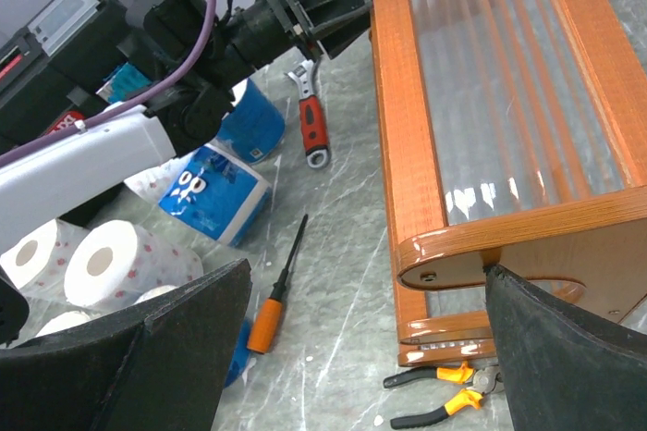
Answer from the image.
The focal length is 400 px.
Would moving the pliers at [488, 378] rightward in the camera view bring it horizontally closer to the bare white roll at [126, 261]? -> No.
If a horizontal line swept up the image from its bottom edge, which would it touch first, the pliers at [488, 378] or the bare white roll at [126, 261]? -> The pliers.
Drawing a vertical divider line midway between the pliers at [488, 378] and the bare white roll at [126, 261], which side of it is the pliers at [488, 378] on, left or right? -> Right.
